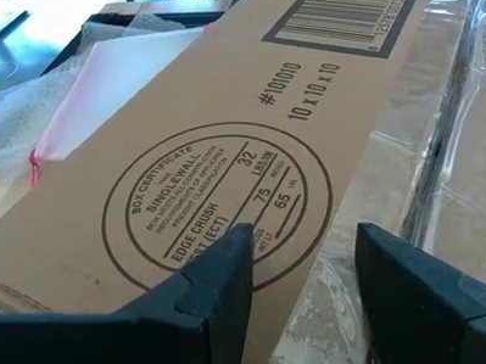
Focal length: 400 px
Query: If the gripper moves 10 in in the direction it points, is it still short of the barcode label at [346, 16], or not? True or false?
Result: false
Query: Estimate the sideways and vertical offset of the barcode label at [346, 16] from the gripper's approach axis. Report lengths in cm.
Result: It's 3.6 cm right and 6.5 cm up.
